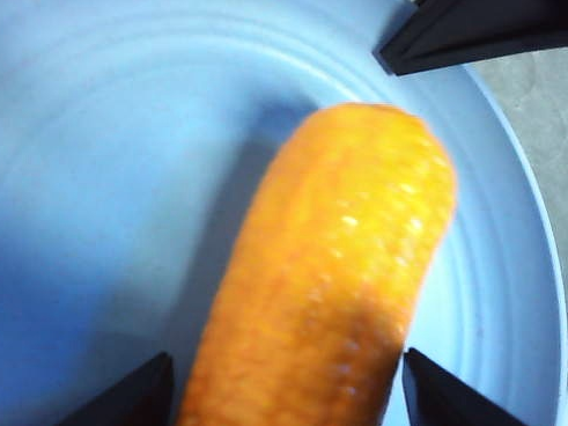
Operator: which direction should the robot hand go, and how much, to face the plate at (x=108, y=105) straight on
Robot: 48 millimetres left, then 55 millimetres up
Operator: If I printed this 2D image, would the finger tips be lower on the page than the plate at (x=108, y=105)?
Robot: yes
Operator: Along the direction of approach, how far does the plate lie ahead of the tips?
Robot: 35 millimetres
